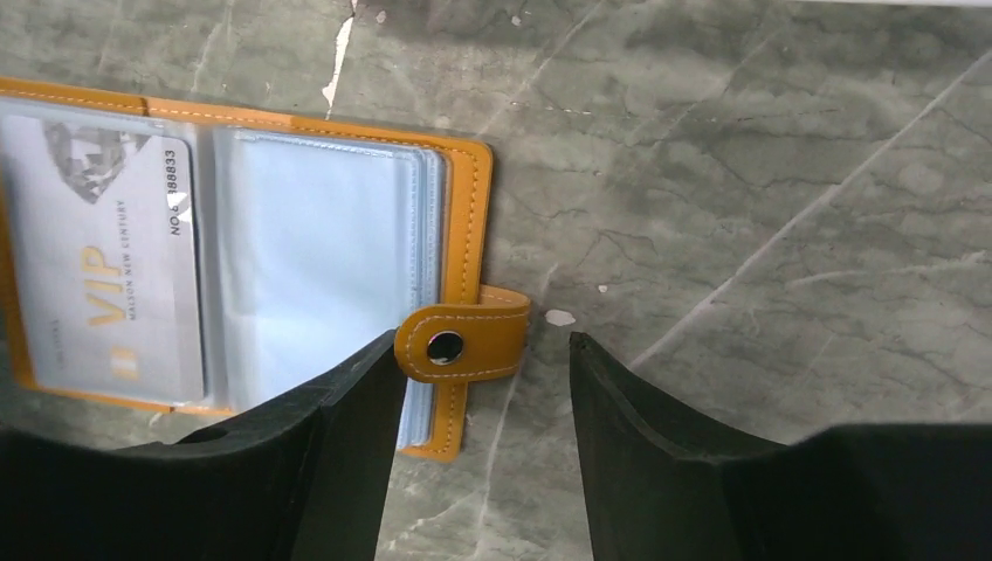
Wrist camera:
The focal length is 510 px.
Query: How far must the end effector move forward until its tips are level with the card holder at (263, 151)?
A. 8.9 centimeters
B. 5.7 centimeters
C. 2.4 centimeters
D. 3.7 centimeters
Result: D
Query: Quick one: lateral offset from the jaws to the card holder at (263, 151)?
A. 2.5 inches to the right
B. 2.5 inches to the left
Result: B
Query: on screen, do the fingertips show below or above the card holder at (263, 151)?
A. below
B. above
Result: A
